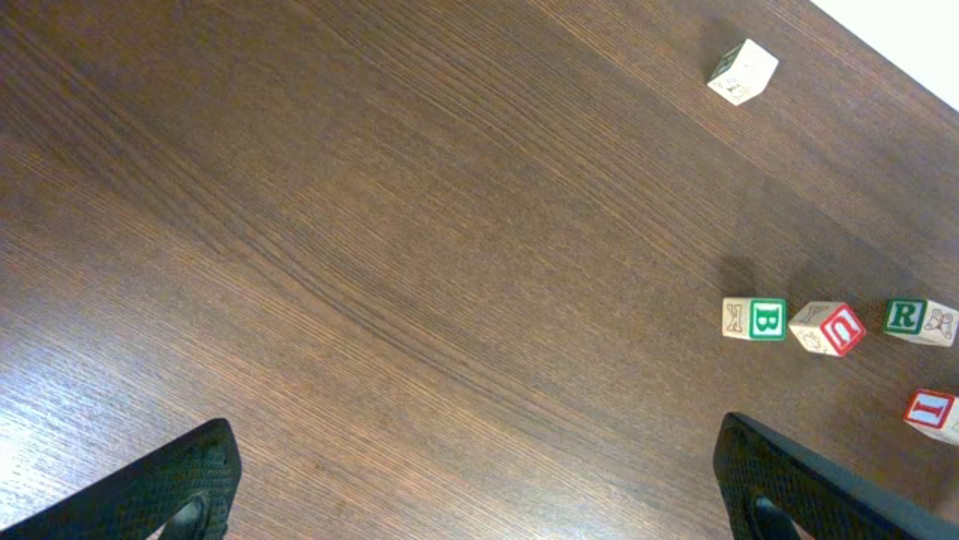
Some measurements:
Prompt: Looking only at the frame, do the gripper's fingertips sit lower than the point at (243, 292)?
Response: Yes.

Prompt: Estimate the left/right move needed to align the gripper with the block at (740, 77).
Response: 0.193 metres to the right.

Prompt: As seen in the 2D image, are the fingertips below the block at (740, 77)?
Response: Yes.

